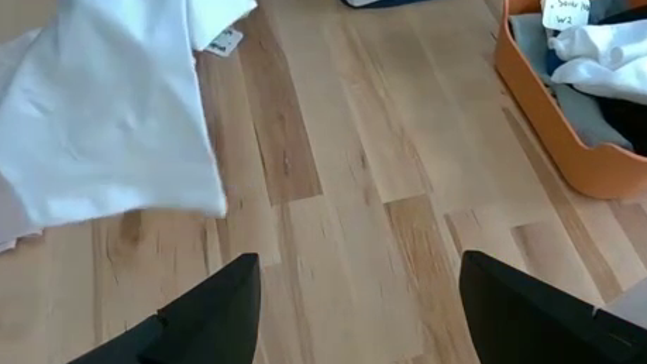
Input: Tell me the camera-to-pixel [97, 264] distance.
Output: About 34.0 cm.
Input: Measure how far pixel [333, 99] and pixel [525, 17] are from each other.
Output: About 18.3 cm.
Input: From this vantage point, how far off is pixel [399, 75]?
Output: About 43.8 cm.
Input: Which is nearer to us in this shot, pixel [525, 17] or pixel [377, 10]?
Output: Pixel [525, 17].
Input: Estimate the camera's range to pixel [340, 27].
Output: About 47.1 cm.
